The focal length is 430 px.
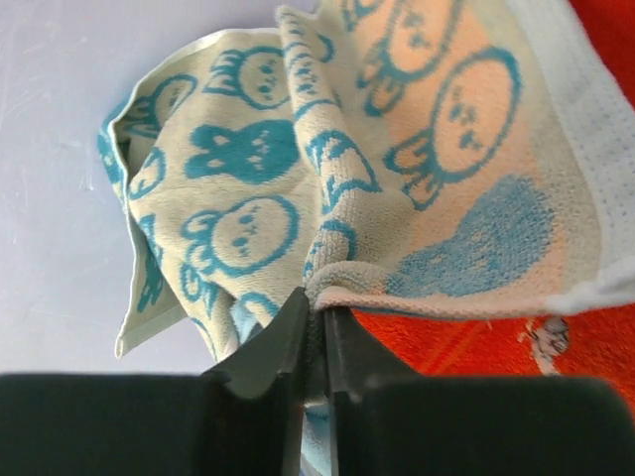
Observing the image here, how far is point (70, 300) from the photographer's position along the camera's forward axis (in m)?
0.348

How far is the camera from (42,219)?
11.83 inches

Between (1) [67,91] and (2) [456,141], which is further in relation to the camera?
(1) [67,91]

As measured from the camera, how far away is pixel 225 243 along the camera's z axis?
0.216 m

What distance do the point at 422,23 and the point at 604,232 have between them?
115mm

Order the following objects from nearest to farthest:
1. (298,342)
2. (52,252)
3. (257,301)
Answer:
(298,342) < (257,301) < (52,252)

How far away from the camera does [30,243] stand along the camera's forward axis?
1.003 feet

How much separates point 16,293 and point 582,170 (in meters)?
0.368

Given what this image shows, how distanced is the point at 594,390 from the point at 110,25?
0.302 m

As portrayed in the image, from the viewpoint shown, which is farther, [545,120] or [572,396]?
[545,120]

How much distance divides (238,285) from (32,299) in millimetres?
221

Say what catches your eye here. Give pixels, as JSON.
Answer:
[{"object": "bunny-printed teal towel", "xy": [367, 150]}]

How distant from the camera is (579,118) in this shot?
12.8cm

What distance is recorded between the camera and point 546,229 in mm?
132

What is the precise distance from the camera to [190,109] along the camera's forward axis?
0.855 ft

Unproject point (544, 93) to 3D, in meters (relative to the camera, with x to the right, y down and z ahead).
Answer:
(0.074, -0.047, 0.137)

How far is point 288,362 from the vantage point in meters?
0.084

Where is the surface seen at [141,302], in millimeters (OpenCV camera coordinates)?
(-129, 48, 312)
